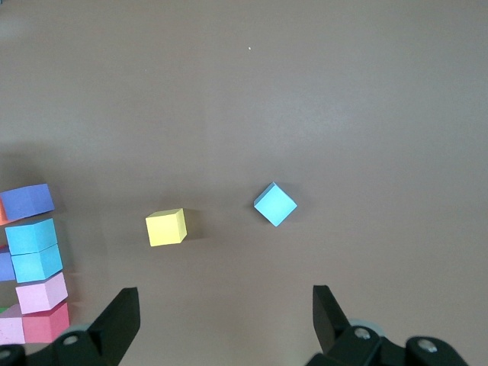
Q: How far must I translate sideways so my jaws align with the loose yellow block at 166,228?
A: 14.3 centimetres to the left
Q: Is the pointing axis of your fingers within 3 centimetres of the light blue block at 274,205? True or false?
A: false
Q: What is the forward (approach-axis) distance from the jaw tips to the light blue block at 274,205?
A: about 41.3 centimetres
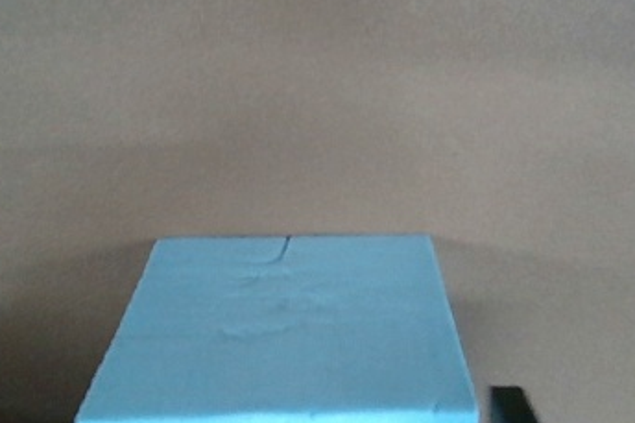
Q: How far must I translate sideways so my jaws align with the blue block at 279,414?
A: 0.2 centimetres to the left
